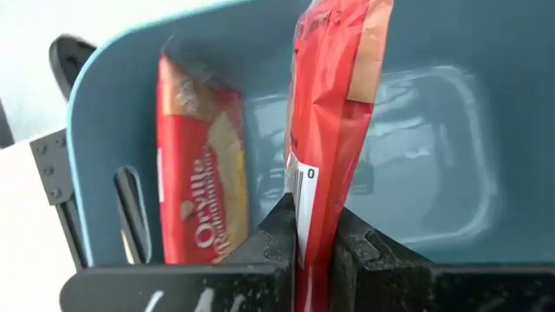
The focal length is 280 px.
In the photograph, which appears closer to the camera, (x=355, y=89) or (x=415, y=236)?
(x=355, y=89)

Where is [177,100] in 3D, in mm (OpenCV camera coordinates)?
(-54, -31, 147)

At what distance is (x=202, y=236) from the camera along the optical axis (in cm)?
16.1

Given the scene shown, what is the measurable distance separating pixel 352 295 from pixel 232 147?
0.517 ft

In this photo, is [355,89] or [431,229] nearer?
[355,89]

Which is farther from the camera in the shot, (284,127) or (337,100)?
(284,127)

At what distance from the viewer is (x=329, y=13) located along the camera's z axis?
0.062 m

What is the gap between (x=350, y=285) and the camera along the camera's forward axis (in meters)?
0.064

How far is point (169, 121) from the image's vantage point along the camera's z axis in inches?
5.56

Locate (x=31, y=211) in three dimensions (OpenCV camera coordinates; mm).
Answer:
(-232, 49, 260)

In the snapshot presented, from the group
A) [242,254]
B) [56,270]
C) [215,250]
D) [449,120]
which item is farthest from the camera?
[56,270]

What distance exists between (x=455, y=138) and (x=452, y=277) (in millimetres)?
228

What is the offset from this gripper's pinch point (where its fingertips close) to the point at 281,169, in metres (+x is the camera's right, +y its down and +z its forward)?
(-0.009, -0.010, 0.130)

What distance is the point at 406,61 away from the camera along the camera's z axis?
0.220 meters

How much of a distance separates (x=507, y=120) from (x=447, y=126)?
3.8 centimetres

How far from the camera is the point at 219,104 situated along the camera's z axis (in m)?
0.193

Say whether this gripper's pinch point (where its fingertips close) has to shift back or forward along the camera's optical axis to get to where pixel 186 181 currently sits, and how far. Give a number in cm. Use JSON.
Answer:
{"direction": "forward", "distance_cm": 4.0}

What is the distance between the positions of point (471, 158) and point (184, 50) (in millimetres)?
227

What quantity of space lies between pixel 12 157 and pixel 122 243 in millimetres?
205

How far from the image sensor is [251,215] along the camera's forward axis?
23.6 centimetres

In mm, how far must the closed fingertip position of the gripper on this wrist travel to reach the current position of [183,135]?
80

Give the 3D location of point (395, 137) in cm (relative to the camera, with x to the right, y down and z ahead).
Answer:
(9.6, -1.8, 23.1)

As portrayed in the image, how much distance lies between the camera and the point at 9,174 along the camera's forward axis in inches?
10.46

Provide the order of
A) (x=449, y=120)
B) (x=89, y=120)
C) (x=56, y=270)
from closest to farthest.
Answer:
(x=89, y=120)
(x=449, y=120)
(x=56, y=270)

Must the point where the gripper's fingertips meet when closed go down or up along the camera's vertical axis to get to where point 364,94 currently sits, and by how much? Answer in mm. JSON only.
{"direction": "up", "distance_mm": 34}

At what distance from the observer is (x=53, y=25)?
265 mm

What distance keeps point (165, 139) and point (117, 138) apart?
0.128 feet
